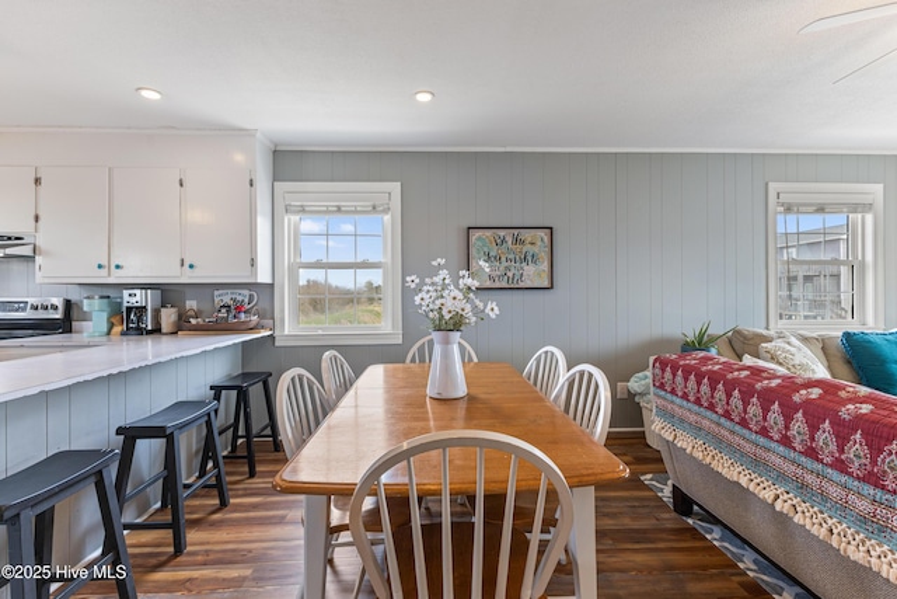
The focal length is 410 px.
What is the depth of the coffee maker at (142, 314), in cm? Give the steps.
Opposite edges: (141, 287), (141, 334)
Real size ≈ 33.7 cm
Size in pixels = 334 − 287 = 47 px
Distance = focal length × real size ÷ size in pixels = 410 × 33.7 ÷ 47 = 294.0 cm
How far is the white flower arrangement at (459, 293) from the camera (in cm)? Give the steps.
Opposite edges: (432, 260), (471, 326)
Real size ≈ 30.3 cm
Size in pixels = √((471 − 432)² + (326 − 260)²) = 77 px
Distance = focal length × real size ÷ size in pixels = 410 × 30.3 ÷ 77 = 161.3 cm
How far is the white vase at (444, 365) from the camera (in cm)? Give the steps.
Opposite edges: (447, 330), (446, 399)
Real size ≈ 28.5 cm
Size in pixels = √((447 − 446)² + (399 − 330)²) = 69 px
Distance = focal length × real size ÷ size in pixels = 410 × 28.5 ÷ 69 = 169.3 cm
